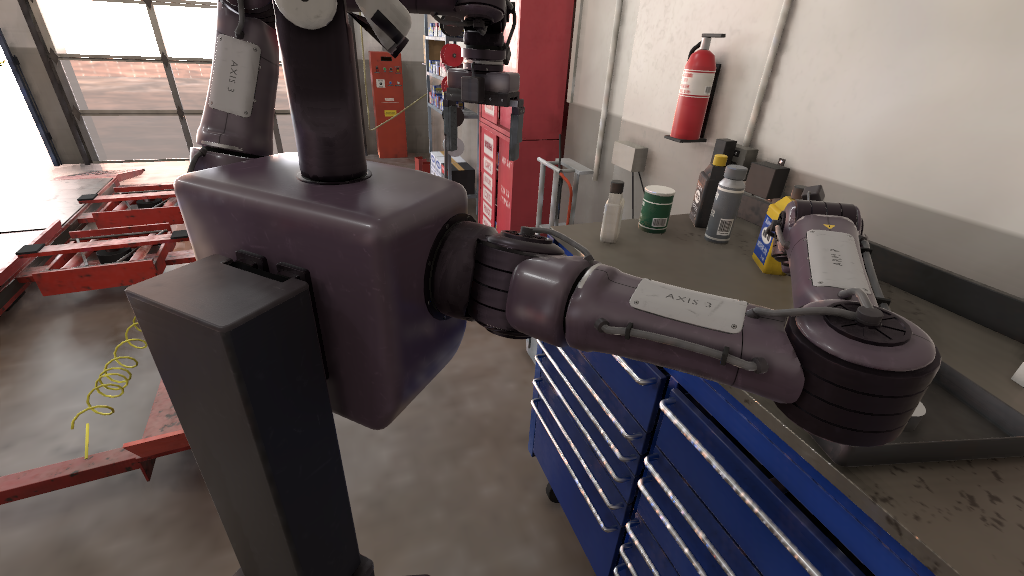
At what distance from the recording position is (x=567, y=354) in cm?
122.1

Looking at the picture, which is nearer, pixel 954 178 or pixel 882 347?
pixel 882 347

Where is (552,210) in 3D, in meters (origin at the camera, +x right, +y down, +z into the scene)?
(0.232, -0.444, 2.563)

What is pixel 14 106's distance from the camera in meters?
8.794

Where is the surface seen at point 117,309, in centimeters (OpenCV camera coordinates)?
(-247.1, 13.5, 280.5)

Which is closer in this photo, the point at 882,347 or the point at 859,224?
the point at 882,347

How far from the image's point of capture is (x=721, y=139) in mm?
1572

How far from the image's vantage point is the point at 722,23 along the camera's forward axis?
1621 mm

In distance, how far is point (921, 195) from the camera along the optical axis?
1132 mm

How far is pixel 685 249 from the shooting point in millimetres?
1190

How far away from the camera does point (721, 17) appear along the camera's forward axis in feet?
5.321

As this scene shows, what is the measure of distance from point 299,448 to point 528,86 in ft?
8.764

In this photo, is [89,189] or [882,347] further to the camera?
[89,189]

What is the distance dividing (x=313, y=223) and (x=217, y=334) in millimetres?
123

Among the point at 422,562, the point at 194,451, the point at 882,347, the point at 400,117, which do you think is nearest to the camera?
the point at 882,347

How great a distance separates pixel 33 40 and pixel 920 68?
7.658m

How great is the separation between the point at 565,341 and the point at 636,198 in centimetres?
193.9

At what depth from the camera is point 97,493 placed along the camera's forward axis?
5.617ft

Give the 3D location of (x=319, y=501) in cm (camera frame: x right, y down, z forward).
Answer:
(-22.5, 24.9, 52.3)

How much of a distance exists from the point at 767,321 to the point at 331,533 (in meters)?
0.552

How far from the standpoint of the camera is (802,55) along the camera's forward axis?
1366 mm

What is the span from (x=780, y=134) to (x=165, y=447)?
7.883ft

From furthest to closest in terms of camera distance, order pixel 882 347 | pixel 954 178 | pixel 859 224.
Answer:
pixel 954 178
pixel 859 224
pixel 882 347
